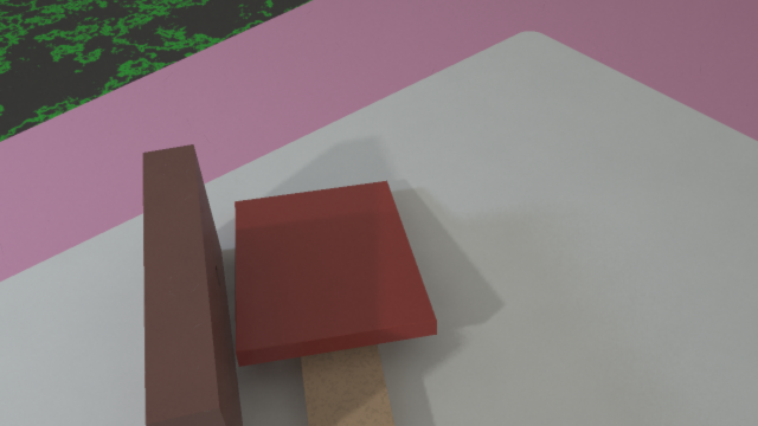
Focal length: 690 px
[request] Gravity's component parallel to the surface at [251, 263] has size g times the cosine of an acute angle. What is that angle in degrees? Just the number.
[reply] 81
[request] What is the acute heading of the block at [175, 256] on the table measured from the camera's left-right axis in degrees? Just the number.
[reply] 76
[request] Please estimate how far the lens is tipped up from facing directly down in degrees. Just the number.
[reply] 46
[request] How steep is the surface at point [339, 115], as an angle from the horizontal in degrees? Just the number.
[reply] 1
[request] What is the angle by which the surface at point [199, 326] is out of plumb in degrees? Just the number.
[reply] 90
